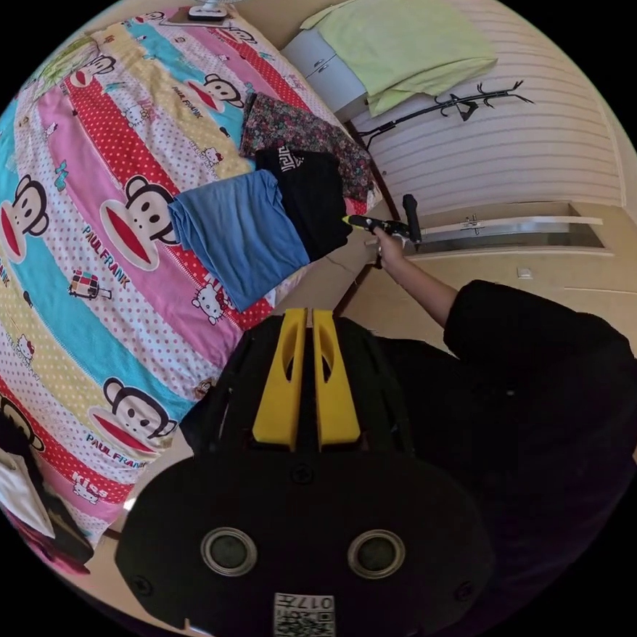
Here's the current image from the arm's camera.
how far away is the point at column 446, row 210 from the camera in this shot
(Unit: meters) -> approx. 1.586 m
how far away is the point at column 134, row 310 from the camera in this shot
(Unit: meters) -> approx. 0.273 m
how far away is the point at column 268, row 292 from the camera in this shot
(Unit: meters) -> approx. 0.434 m
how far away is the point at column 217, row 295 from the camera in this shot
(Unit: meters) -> approx. 0.370 m
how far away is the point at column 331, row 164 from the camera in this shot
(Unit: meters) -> approx. 0.487 m
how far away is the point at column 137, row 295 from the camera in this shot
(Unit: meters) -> approx. 0.275 m
